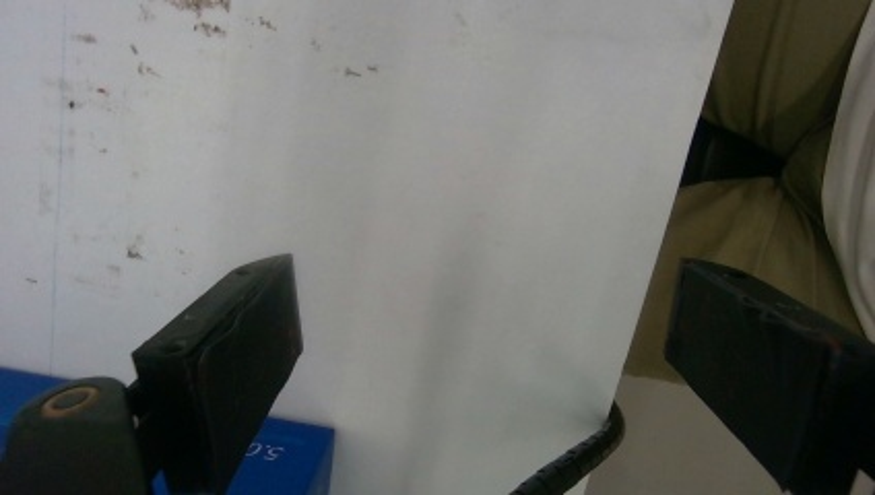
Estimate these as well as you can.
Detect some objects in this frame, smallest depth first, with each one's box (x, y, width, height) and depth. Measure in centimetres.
- blue box: [0, 367, 334, 128], 21.6 cm
- beige cushion: [704, 0, 167, 159], 30.9 cm
- beige cushion: [780, 124, 52, 105], 32.4 cm
- beige cushion: [625, 179, 236, 203], 32.8 cm

